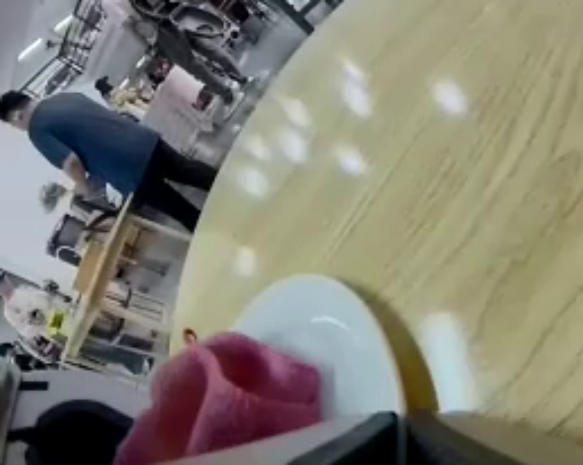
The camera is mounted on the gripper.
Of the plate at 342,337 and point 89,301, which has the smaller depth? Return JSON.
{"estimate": "plate at 342,337"}

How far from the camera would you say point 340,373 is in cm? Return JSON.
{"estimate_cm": 14.4}

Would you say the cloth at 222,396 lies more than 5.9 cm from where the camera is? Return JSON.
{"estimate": true}

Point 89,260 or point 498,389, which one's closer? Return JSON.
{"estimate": "point 498,389"}

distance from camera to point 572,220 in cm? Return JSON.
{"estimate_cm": 8.2}

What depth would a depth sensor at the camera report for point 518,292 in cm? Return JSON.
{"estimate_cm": 9.0}

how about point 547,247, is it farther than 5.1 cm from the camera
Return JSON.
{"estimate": true}

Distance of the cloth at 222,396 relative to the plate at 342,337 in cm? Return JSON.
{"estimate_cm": 5.9}

